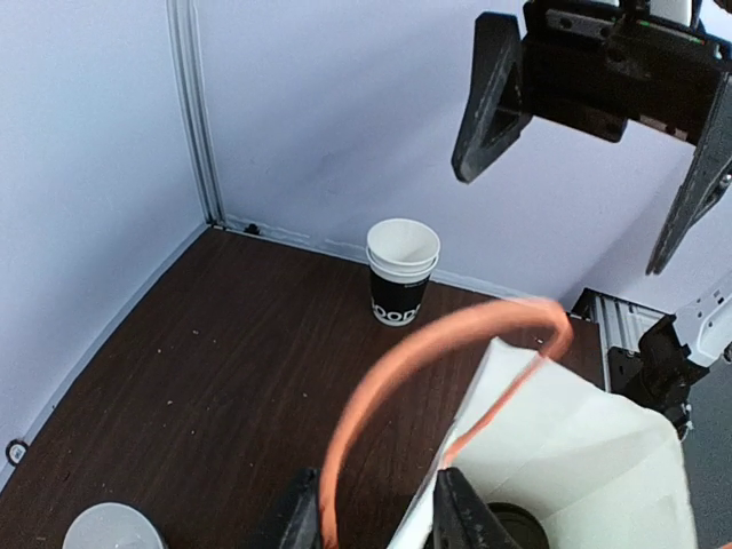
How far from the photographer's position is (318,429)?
412 mm

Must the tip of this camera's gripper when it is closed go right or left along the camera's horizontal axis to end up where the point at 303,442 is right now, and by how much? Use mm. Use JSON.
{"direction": "left", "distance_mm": 82}

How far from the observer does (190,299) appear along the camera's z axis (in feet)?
1.77

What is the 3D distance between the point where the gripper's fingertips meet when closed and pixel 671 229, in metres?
0.12

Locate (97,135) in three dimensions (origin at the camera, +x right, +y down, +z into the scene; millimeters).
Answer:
(-381, -206, 406)

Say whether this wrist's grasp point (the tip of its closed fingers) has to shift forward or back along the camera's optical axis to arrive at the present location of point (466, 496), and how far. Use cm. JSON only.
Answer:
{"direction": "back", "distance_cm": 1.8}

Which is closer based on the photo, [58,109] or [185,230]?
[58,109]

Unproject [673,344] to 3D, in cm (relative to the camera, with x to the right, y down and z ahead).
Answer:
(32.9, 6.5, 33.7)

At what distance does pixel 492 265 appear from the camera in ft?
2.05

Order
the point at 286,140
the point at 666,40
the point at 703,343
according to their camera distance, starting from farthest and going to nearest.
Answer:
the point at 286,140 → the point at 703,343 → the point at 666,40

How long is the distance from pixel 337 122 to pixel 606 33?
455mm

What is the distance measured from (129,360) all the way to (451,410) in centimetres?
43.3

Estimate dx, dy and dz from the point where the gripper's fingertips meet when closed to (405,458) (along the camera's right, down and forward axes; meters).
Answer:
(0.031, 0.136, 0.301)

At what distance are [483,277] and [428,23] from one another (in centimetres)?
41.4

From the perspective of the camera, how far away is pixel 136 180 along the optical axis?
50.3cm

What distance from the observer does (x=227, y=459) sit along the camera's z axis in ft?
1.23

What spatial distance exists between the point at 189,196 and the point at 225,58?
10.19 inches

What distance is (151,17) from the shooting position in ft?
1.34

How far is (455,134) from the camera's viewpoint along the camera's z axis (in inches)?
19.52

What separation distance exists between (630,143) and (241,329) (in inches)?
23.24

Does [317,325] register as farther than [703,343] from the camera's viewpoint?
Yes

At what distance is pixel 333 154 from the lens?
1.878 feet

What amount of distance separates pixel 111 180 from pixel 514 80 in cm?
54.2

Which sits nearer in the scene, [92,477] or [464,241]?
[92,477]

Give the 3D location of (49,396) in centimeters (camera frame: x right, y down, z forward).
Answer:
(-46.7, 15.8, 39.9)

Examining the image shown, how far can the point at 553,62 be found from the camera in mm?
154

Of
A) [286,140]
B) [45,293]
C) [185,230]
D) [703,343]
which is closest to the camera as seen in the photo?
[703,343]
